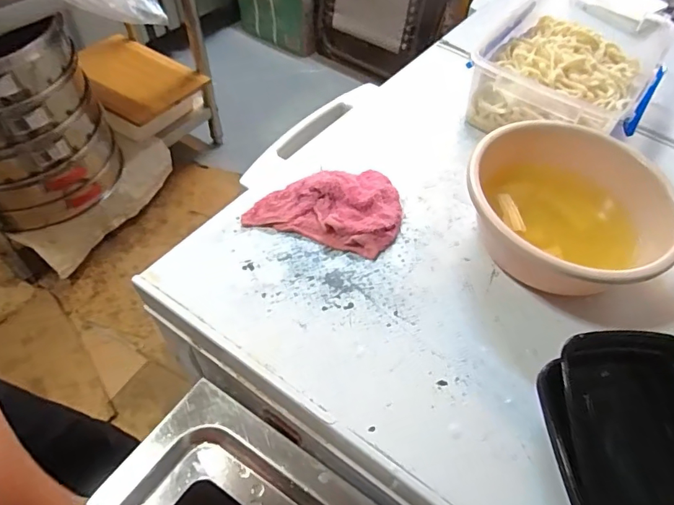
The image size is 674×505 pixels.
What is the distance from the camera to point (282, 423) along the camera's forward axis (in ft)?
1.844

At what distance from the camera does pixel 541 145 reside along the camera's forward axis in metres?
0.640

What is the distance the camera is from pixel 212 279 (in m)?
0.553

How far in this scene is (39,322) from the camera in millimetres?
1547

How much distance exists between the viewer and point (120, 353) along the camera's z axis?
1484 millimetres

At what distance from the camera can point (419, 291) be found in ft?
1.781

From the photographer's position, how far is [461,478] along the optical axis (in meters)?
0.423

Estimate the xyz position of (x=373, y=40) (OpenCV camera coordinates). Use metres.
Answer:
(0.186, -1.064, 2.347)

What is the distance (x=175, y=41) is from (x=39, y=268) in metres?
1.348

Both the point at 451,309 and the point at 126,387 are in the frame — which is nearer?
the point at 451,309

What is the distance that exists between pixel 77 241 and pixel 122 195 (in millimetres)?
213

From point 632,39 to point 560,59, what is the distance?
37.8 centimetres

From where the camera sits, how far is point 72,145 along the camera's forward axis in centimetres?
140.4

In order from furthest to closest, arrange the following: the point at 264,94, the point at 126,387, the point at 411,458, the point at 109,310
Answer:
the point at 264,94 > the point at 109,310 > the point at 126,387 > the point at 411,458

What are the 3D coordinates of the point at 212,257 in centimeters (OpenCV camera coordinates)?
(-14.6, 0.6, 57.4)

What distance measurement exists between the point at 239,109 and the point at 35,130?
1227 millimetres

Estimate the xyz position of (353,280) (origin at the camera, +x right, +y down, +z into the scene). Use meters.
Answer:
(0.020, 0.033, 0.554)

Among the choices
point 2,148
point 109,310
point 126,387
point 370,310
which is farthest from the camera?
point 109,310

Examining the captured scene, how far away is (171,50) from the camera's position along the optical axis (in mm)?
2407

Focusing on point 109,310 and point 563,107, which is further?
point 109,310

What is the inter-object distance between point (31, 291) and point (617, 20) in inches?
72.03

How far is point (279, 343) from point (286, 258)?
0.371 feet

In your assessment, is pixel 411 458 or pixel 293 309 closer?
pixel 411 458
